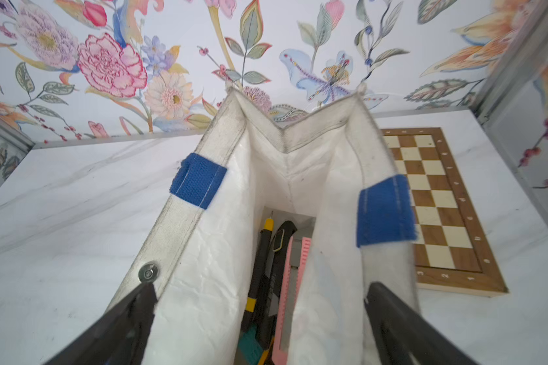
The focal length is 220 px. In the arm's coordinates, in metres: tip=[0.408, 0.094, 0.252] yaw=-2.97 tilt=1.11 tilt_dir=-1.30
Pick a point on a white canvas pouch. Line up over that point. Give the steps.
White canvas pouch: at (313, 167)
Where the gripper would land: (296, 330)
Error right in the picture ≈ 0.038 m
Error up in the picture ≈ 0.117 m
Picture right, in the arm's axes = (cos(yaw), sin(yaw)) = (cos(-2.97), sin(-2.97)) = (-0.985, -0.171)
Picture up, in the arm's axes = (-sin(yaw), cos(yaw)) = (0.171, -0.985)
Move = error right * picture right + error up * picture up = 0.038 * (-0.985, -0.171) + 0.117 * (0.171, -0.985) = (-0.017, -0.122) m
Target = tip + move = (0.408, 0.094) + (-0.017, -0.122) = (0.391, -0.028) m
Length of the move = sqrt((-0.017)^2 + (-0.122)^2) = 0.123 m
Lined up before moving (within 0.02 m)? 0.123 >= 0.02, so no
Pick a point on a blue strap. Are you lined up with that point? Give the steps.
Blue strap: at (200, 174)
Where the gripper would land: (296, 330)
Error right in the picture ≈ -0.058 m
Error up in the picture ≈ 0.089 m
Picture right, in the arm's axes = (cos(yaw), sin(yaw)) = (cos(-2.97), sin(-2.97)) = (-0.985, -0.171)
Picture up, in the arm's axes = (-sin(yaw), cos(yaw)) = (0.171, -0.985)
Move = error right * picture right + error up * picture up = -0.058 * (-0.985, -0.171) + 0.089 * (0.171, -0.985) = (0.072, -0.078) m
Target = tip + move = (0.408, 0.094) + (0.072, -0.078) = (0.480, 0.016) m
Length of the move = sqrt(0.072^2 + (-0.078)^2) = 0.106 m
Lined up (within 0.02 m)? 0.106 >= 0.02, so no
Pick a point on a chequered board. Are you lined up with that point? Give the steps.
Chequered board: at (455, 263)
Where the gripper would land: (296, 330)
Error right in the picture ≈ 0.198 m
Error up in the picture ≈ 0.062 m
Picture right, in the arm's axes = (cos(yaw), sin(yaw)) = (cos(-2.97), sin(-2.97)) = (-0.985, -0.171)
Picture up, in the arm's axes = (-sin(yaw), cos(yaw)) = (0.171, -0.985)
Move = error right * picture right + error up * picture up = 0.198 * (-0.985, -0.171) + 0.062 * (0.171, -0.985) = (-0.184, -0.095) m
Target = tip + move = (0.408, 0.094) + (-0.184, -0.095) = (0.224, -0.001) m
Length of the move = sqrt((-0.184)^2 + (-0.095)^2) = 0.207 m
Lined up (within 0.02 m)? 0.207 >= 0.02, so no
